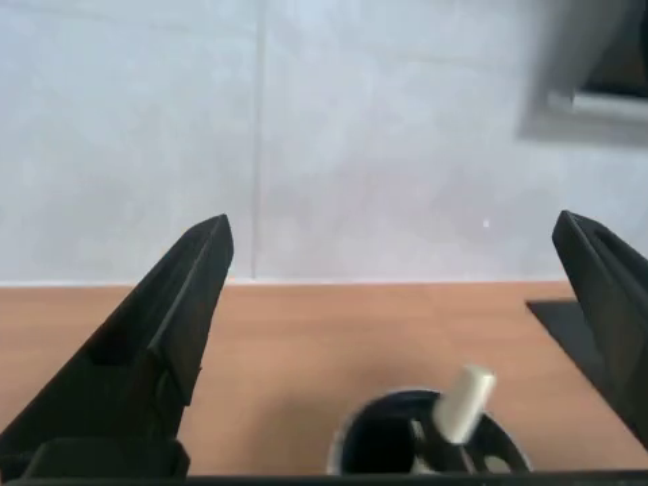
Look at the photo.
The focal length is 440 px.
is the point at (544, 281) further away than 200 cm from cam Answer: no
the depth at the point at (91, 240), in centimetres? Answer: ~74.2 cm
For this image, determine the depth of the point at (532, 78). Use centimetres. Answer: ~70.8 cm
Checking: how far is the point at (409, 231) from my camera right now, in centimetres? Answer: ~83.9 cm
